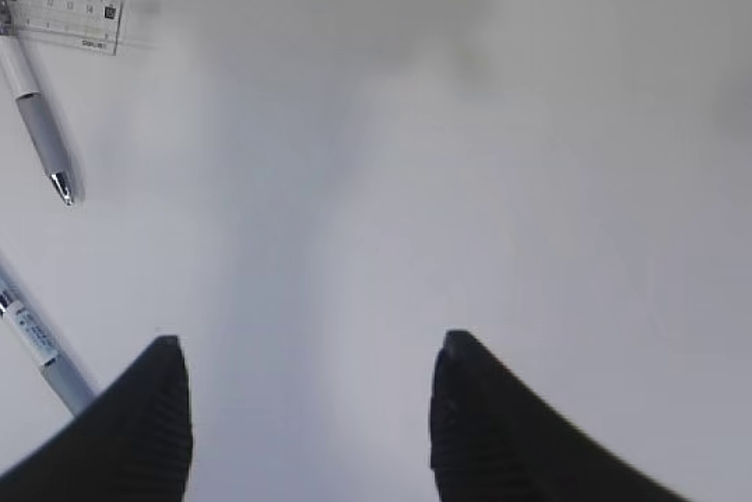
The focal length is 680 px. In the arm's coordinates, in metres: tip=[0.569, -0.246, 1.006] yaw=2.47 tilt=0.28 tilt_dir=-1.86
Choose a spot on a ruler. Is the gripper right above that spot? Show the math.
Ruler: at (60, 10)
Where the gripper would land: (345, 190)
Error right in the picture ≈ -0.133 m
Error up in the picture ≈ 0.084 m
Picture right, in the arm's axes = (cos(yaw), sin(yaw)) = (cos(2.47), sin(2.47)) = (-0.783, 0.622)
Picture up, in the arm's axes = (-sin(yaw), cos(yaw)) = (-0.622, -0.783)
Move = error right · picture right + error up · picture up = -0.133 · (-0.783, 0.622) + 0.084 · (-0.622, -0.783) = (0.052, -0.148) m
New position = tip + move = (0.569, -0.246) + (0.052, -0.148) = (0.621, -0.394) m
Length of the move = √(0.052² + (-0.148)²) = 0.157 m
Lined up (within 0.02 m)? 0.157 ≥ 0.02, so no
